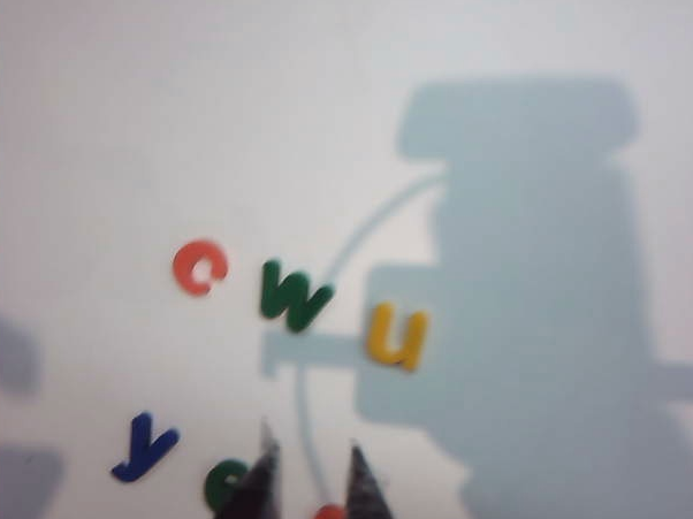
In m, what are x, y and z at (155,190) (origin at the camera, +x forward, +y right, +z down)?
(0.238, -0.086, -0.031)

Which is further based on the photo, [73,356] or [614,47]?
[73,356]

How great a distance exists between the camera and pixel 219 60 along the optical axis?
0.225 metres

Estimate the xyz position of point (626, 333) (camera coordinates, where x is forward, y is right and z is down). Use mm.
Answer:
(192, 103, 27)

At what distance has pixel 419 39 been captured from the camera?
203mm

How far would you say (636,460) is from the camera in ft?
0.637

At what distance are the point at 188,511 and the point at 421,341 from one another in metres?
0.136

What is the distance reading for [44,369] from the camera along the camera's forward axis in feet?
0.851

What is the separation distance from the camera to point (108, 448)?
25.2 cm

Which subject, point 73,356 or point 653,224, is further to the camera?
point 73,356

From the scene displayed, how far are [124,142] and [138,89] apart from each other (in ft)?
0.080

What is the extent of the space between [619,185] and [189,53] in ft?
0.602

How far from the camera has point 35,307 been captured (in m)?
0.259

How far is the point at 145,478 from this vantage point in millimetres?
248

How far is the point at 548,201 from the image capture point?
19.5 centimetres

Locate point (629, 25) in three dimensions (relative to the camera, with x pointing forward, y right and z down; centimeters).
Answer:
(18.3, 10.1, -8.3)

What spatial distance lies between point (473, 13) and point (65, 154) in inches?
7.57

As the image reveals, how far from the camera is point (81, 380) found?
0.254 metres

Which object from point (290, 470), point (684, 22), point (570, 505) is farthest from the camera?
point (290, 470)

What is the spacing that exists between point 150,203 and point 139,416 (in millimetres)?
98

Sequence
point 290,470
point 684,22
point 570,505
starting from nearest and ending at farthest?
1. point 684,22
2. point 570,505
3. point 290,470

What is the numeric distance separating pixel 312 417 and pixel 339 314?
46 millimetres

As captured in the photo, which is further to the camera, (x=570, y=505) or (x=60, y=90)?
(x=60, y=90)
